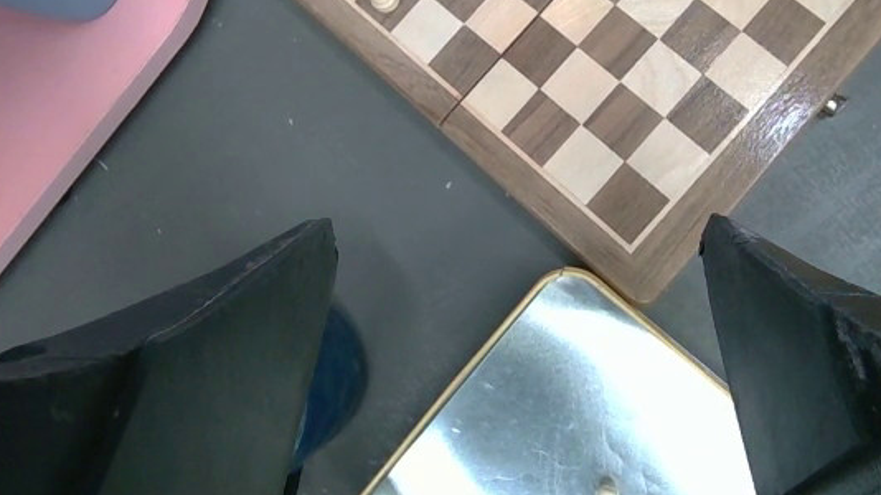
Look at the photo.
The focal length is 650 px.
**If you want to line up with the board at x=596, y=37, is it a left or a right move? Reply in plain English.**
From what I can see, right.

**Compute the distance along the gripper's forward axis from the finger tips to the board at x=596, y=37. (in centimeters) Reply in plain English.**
About 18.9 cm along the axis.

